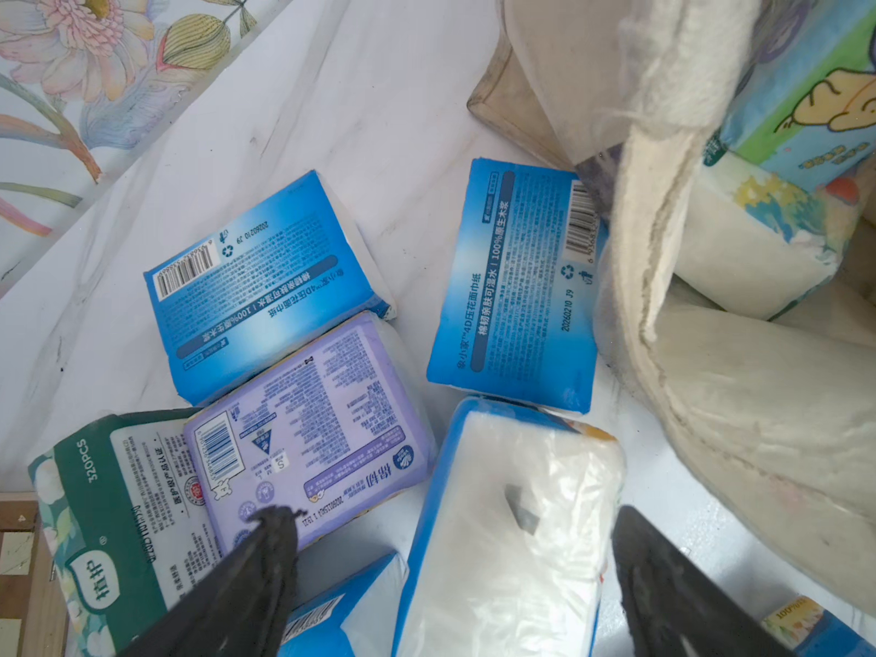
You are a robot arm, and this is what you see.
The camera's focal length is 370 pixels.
Should the TCP slide left or right to align with the green-white pack near (105, 512)? left
how much further does the gripper need to advance to be level with the green-white pack near (105, 512)
(in millimetres) Just the number. 63
Tell me the along-axis distance from the gripper's tips to the lavender pack near (311, 420). (in millimetres) Just the number. 107
